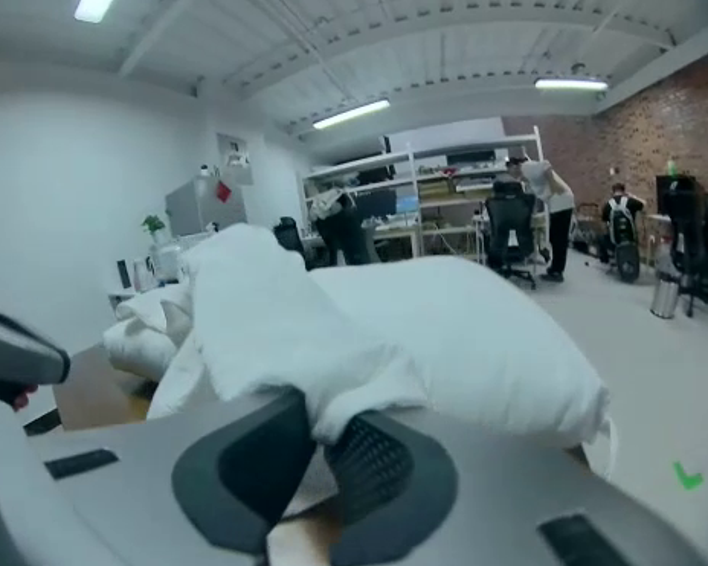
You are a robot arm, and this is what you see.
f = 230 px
**Question:** How far apart, point to point, are the surface at [392, 98] and the surface at [473, 206] (metres)? Number only.
**Answer:** 2.10

**Question:** Tell me the distance from the viewpoint to the surface at [287, 102]. I need it in metres. Number only.
**Answer:** 2.79

**Question:** Check whether the distance from the camera to the surface at [109, 292] is below 0.47 metres.
**Answer:** nope

**Question:** Give me the range from the camera to the surface at [183, 122]. I need it in metres. Number only.
**Answer:** 1.66

**Question:** What's nearer the camera in this picture, the surface at [305, 232] or the surface at [318, 263]?
**Answer:** surface at [318, 263]

**Question:** Range to the surface at [473, 206] (metres)? Number only.
**Answer:** 3.36

**Question:** Is the surface at [392, 98] at less than 7.5 metres from the camera?
**Answer:** yep

